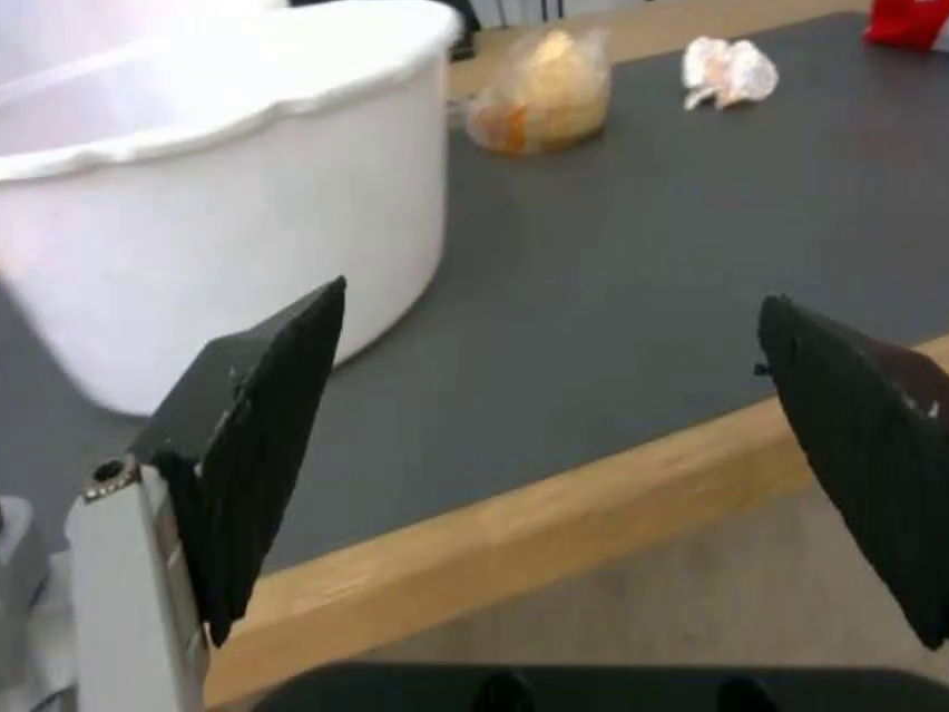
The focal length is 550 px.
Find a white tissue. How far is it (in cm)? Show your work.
Position in the image: (726, 72)
Endpoints: (682, 74), (775, 70)
Size in pixels = sqrt((775 - 682)^2 + (74 - 70)^2) = 93 px
Real size ≈ 6.9 cm
Depth = focal length * real size / size in pixels = 550 * 6.9 / 93 = 40.8 cm
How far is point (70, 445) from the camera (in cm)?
21.6
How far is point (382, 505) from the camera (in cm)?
18.1
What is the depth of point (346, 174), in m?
0.197
